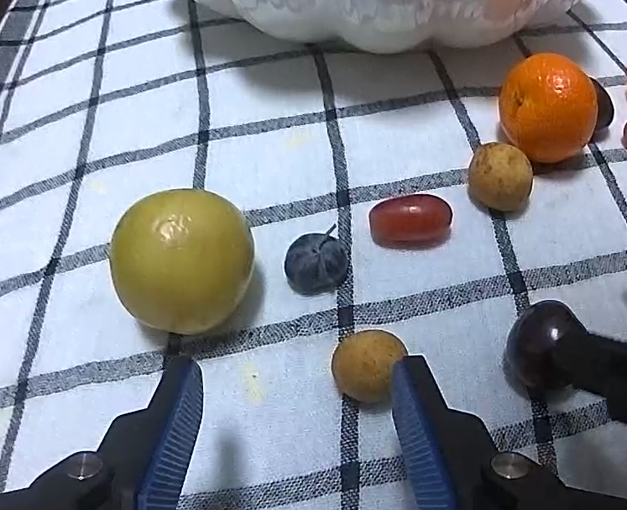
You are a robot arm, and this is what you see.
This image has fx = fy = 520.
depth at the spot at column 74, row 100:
25.0 cm
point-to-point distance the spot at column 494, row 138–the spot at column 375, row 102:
5.8 cm
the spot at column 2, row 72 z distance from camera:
27.1 cm
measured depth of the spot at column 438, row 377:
15.7 cm
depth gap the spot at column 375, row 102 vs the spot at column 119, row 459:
16.1 cm
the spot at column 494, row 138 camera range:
21.7 cm
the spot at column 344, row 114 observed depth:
23.2 cm
